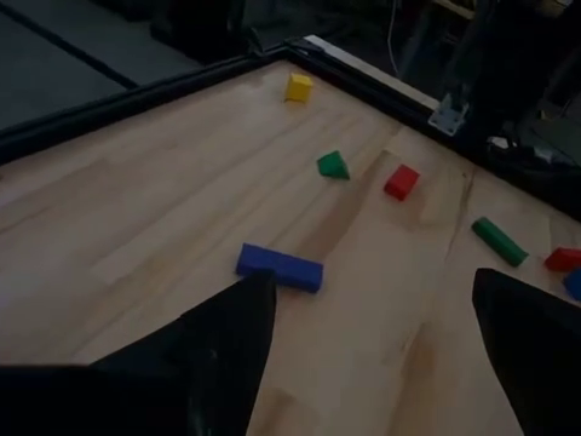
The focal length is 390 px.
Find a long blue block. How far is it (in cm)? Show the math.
Position in the image: (298, 271)
Edges: (238, 258), (321, 280)
Span in pixels = √((321 - 238)² + (280 - 258)²) = 86 px
Physical span ≈ 7.4 cm
Depth = focal length × physical span / span in pixels = 390 × 7.4 / 86 = 33.6 cm
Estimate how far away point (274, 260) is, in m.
0.34
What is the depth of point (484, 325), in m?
0.10
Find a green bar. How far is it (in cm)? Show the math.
Position in the image: (489, 231)
Edges: (475, 220), (521, 262)
Span in pixels = √((521 - 475)² + (262 - 220)²) = 62 px
Physical span ≈ 7.6 cm
Depth = focal length × physical span / span in pixels = 390 × 7.6 / 62 = 47.8 cm
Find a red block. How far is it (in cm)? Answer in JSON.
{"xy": [401, 183], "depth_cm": 51.2}
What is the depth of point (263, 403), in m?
0.27
